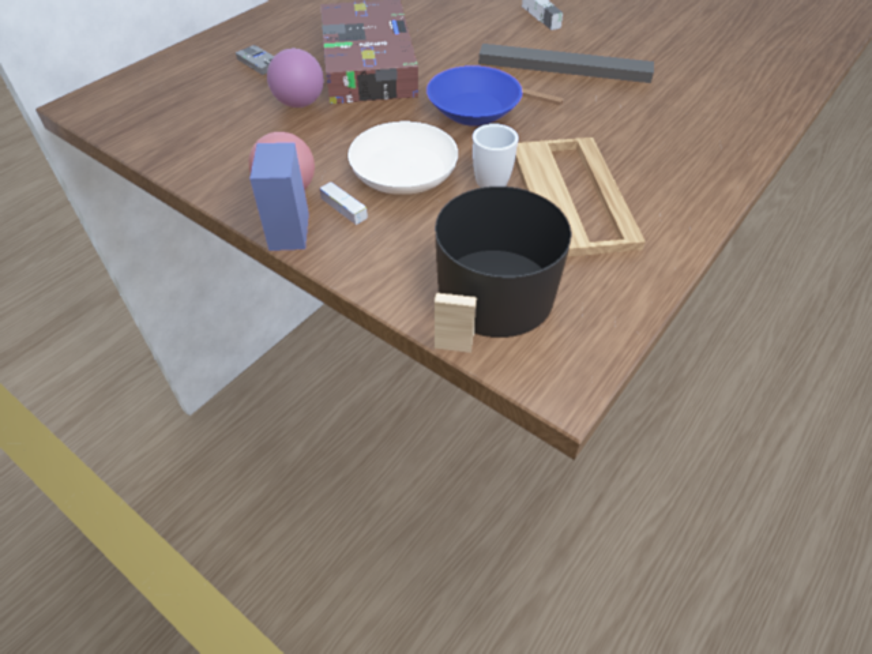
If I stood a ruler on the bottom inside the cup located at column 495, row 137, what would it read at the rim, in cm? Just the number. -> 4.8
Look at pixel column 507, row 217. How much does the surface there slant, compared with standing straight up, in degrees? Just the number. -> 3
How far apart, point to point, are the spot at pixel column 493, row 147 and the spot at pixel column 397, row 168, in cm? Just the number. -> 10.9
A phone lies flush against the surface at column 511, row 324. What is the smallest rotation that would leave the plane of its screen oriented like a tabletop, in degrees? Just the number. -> 87
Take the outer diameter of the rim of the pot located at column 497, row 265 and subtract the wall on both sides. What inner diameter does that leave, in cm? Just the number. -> 11.2
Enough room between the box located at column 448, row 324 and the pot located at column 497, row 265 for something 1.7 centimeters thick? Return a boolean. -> false
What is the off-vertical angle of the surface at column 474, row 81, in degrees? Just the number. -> 42
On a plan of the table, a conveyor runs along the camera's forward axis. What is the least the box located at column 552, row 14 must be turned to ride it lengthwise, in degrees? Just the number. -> 25
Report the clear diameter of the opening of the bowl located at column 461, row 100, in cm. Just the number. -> 10.7
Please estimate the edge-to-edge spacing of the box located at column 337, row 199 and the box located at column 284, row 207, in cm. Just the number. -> 2.4
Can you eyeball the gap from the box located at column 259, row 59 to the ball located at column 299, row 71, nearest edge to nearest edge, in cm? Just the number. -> 6.0
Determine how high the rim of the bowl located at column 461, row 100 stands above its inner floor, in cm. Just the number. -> 2.3
